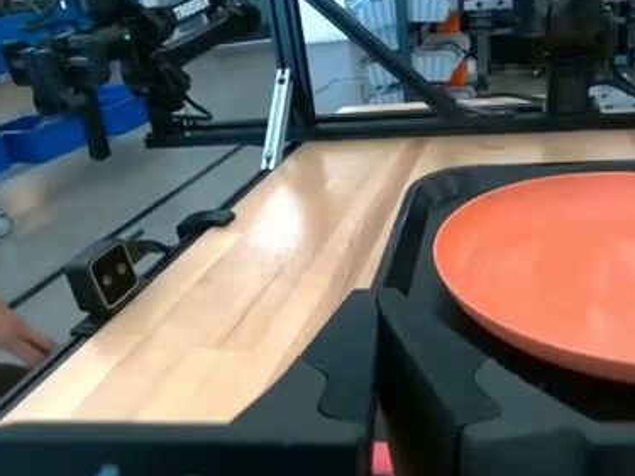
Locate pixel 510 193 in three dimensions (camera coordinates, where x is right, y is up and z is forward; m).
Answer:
(0.155, 0.036, 0.437)

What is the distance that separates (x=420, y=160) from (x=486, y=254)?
0.268 meters

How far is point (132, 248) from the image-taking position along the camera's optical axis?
469mm

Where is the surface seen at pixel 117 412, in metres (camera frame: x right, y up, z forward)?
(-0.122, -0.106, 0.337)

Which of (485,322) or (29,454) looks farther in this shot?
(485,322)

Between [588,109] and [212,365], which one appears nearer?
[212,365]

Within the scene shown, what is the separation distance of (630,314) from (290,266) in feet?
0.829

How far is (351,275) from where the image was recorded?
438 millimetres

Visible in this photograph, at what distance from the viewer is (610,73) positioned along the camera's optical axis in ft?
2.134

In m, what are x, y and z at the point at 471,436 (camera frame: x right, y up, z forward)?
(0.016, -0.020, 0.056)

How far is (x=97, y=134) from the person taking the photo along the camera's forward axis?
29.65 inches

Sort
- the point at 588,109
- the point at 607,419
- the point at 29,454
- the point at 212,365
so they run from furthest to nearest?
the point at 588,109 → the point at 212,365 → the point at 607,419 → the point at 29,454

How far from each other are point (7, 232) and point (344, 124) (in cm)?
246.6

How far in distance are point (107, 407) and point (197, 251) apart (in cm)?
20.0

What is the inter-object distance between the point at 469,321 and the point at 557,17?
29.9cm

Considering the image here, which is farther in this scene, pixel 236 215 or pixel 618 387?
pixel 236 215

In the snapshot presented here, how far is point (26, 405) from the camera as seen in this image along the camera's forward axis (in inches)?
13.91

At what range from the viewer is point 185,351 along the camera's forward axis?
0.383 m

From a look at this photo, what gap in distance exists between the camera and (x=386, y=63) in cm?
70.7

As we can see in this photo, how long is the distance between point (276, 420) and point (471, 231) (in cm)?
37.4

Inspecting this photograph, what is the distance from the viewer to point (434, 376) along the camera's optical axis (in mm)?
69

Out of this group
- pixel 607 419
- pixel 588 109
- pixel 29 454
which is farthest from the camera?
pixel 588 109

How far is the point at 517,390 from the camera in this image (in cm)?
6.5
